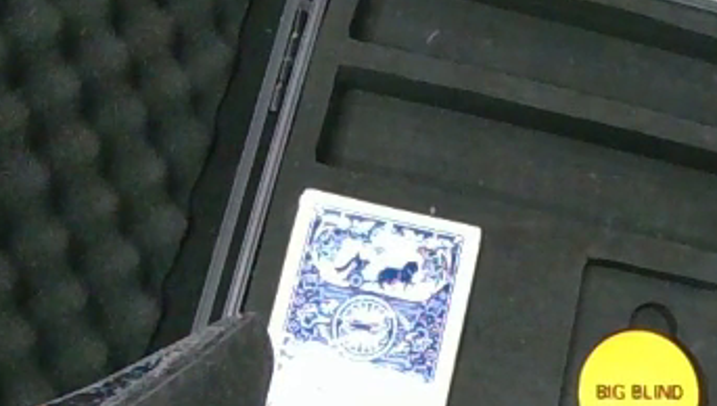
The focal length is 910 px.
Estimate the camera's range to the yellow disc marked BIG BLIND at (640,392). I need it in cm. Roughly 33.0 centimeters.
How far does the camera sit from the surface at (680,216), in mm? Roughly 356 millimeters.
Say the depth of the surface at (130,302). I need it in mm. Roughly 330 millimeters.
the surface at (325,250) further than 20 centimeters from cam Yes.
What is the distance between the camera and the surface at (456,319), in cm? Roughly 32.0 centimeters.
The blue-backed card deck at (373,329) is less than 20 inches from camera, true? Yes.
